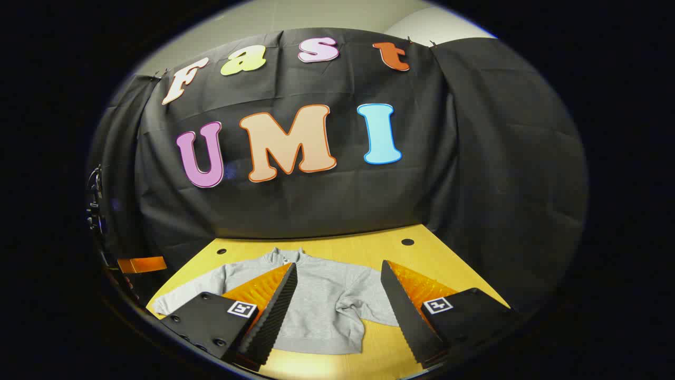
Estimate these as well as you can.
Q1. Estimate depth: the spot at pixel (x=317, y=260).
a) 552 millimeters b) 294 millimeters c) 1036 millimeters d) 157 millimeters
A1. a

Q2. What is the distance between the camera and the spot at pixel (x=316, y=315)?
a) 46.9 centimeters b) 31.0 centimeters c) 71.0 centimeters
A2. b

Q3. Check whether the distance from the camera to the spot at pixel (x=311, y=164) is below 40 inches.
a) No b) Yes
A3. b

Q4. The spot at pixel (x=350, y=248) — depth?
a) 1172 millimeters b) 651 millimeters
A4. b

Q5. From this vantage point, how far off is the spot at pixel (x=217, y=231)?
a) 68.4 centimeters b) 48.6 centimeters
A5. a

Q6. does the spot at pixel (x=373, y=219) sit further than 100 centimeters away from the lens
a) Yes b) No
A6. b

